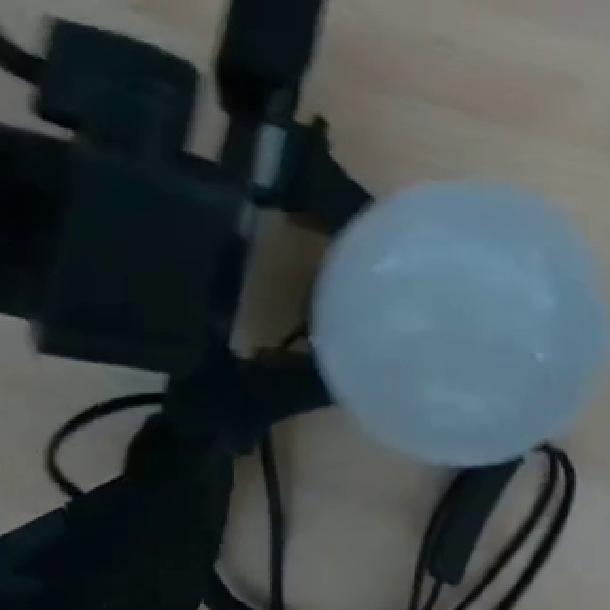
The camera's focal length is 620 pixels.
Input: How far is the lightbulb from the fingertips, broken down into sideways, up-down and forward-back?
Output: Looks like 0.2 in right, 0.8 in up and 0.7 in forward.
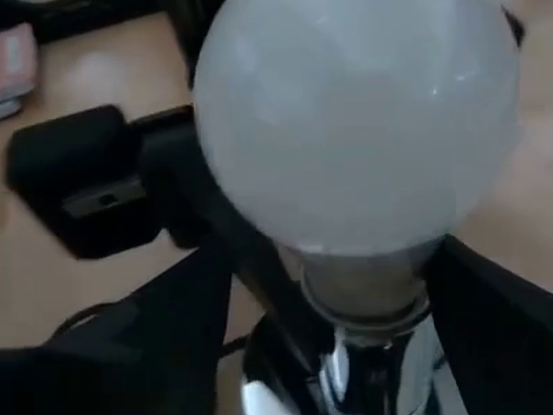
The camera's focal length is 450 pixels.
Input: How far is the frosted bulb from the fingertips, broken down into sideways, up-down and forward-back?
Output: Looks like 0.0 in right, 1.7 in up and 1.2 in back.
